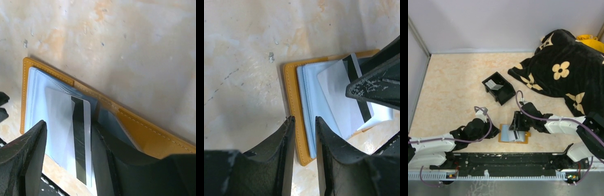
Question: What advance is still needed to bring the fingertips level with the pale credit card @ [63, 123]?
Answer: 5 mm

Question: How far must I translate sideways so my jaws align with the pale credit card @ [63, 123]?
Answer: left by 5 mm

